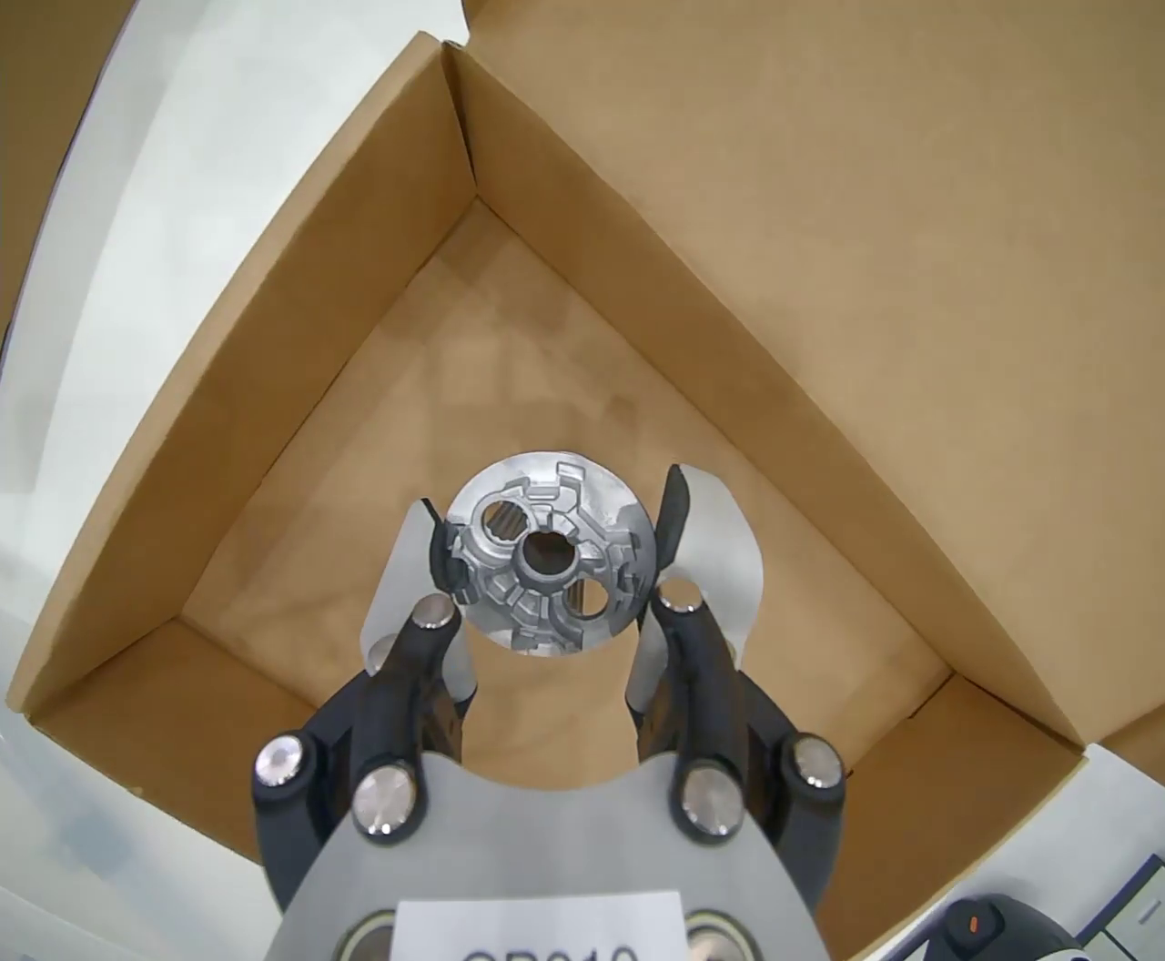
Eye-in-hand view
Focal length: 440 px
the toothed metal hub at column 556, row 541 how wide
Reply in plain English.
0.047m, roughly.
